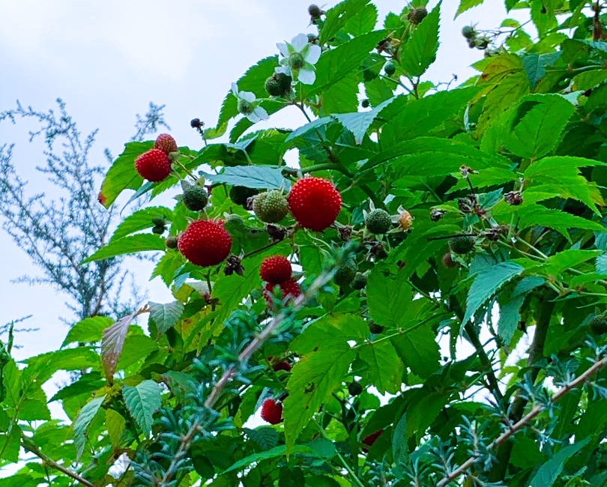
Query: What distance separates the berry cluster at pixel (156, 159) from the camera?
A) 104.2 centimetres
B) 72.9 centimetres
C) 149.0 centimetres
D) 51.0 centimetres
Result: D
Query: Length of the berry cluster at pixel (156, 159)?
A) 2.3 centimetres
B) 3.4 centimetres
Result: A
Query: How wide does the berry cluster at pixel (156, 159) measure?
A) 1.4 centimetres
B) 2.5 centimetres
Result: A
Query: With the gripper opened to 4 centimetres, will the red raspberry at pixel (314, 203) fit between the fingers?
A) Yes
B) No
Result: A
